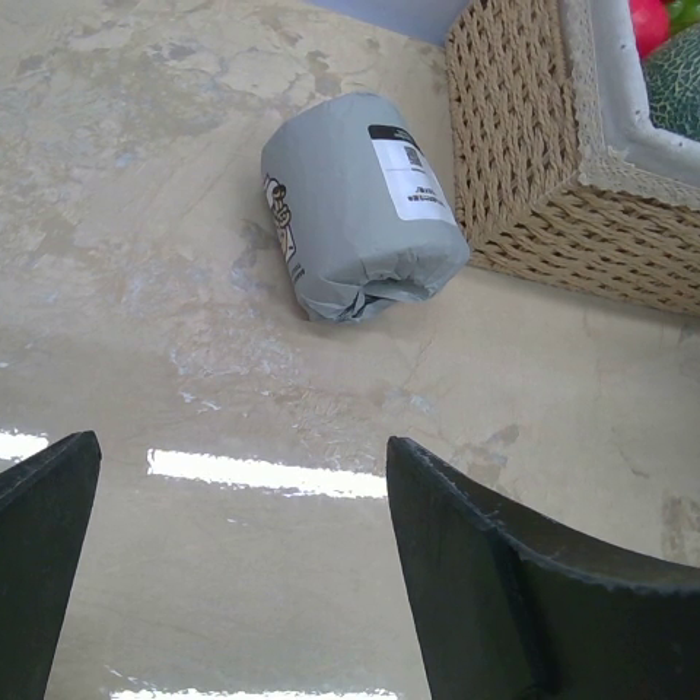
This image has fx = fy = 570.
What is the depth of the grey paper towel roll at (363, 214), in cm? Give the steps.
Physical size ≈ 13.4 cm
Opposite edges: (328, 100), (391, 302)
Size in pixels = sqrt((391 - 328)^2 + (302 - 100)^2) = 212 px
Depth = focal length * physical size / size in pixels = 570 * 13.4 / 212 = 36.0 cm
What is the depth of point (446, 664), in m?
0.100
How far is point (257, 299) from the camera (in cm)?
40.9
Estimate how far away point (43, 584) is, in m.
0.111
